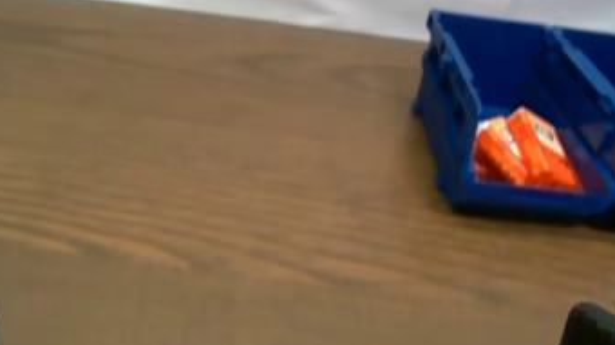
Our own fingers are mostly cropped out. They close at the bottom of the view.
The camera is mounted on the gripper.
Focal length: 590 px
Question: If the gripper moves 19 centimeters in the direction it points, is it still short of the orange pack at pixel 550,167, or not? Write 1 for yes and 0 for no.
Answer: 1

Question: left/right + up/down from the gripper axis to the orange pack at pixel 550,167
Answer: In the end effector's frame, pointing the fingers straight at the orange pack at pixel 550,167 calls for a shift of 16.5 centimeters to the right and 11.9 centimeters down.

